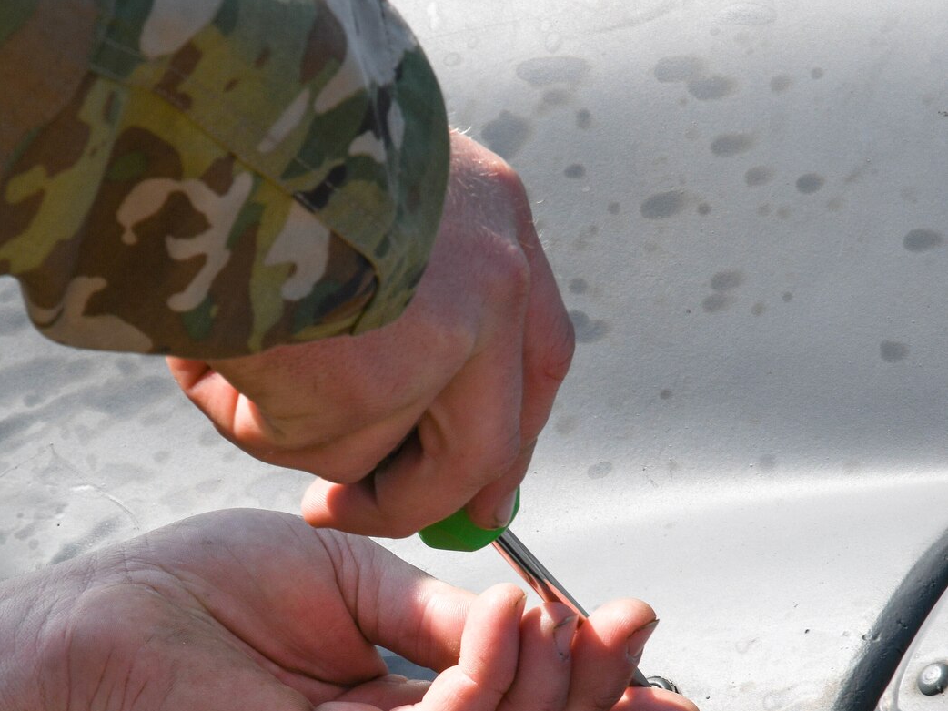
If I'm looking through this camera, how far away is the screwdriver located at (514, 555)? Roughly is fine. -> Estimated at 0.71 meters.
